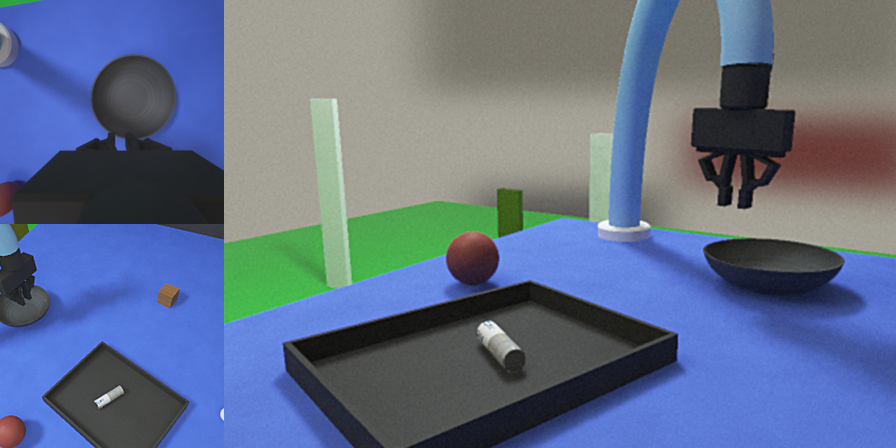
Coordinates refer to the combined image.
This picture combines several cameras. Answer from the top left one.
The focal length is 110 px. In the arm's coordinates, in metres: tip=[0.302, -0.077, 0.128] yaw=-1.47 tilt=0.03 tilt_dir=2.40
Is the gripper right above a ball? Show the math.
Ball: at (6, 196)
Spot straight below the gripper: (118, 124)
Offset right in the picture ≈ -0.241 m
Offset up in the picture ≈ -0.150 m
Picture right, in the arm's axes = (cos(yaw), sin(yaw)) = (cos(-1.47), sin(-1.47)) = (0.101, -0.995)
Picture up, in the arm's axes = (-sin(yaw), cos(yaw)) = (0.995, 0.101)
Move = offset right × picture right + offset up × picture up = -0.241 × (0.101, -0.995) + (-0.150) × (0.995, 0.101) = (-0.174, 0.225) m
Goal = tip + move = (0.302, -0.077) + (-0.174, 0.225) = (0.128, 0.148) m
Length of the move = √((-0.174)² + 0.225²) = 0.284 m
Lined up (within 0.02 m)? 0.284 ≥ 0.02, so no
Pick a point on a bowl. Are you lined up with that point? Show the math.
Bowl: at (133, 96)
Spot straight below the gripper: (118, 124)
Offset right in the picture ≈ 0.034 m
Offset up in the picture ≈ 0.063 m
Picture right, in the arm's axes = (cos(yaw), sin(yaw)) = (cos(-1.47), sin(-1.47)) = (0.101, -0.995)
Picture up, in the arm's axes = (-sin(yaw), cos(yaw)) = (0.995, 0.101)
Move = offset right × picture right + offset up × picture up = 0.034 × (0.101, -0.995) + 0.063 × (0.995, 0.101) = (0.066, -0.027) m
Goal = tip + move = (0.302, -0.077) + (0.066, -0.027) = (0.368, -0.104) m
Length of the move = √(0.066² + (-0.027)²) = 0.071 m
Lined up (within 0.02 m)? 0.071 ≥ 0.02, so no
